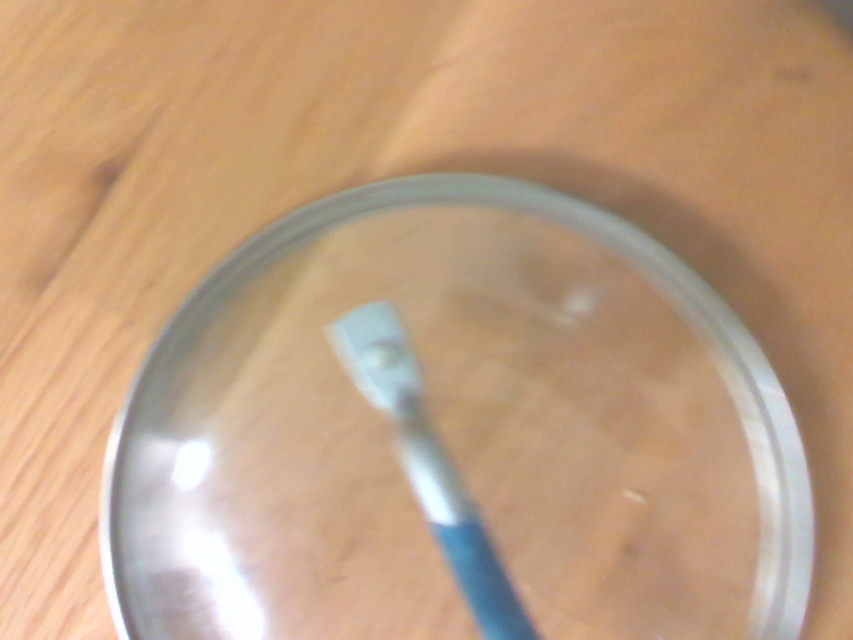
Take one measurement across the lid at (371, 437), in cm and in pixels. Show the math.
Real size ≈ 16.3 cm
Endpoints: (113, 437), (799, 437)
Size in the image = 799 - 113 = 686 px
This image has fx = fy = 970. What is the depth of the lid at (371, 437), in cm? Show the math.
Depth = focal length * real size / size in the image = 970 * 16.3 / 686 = 23.0 cm
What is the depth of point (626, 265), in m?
0.237
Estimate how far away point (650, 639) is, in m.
0.232
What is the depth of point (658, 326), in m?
0.236
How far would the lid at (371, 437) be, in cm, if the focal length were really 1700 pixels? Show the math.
Depth = focal length * real size / size in the image = 1700 * 16.3 / 686 = 40.4 cm
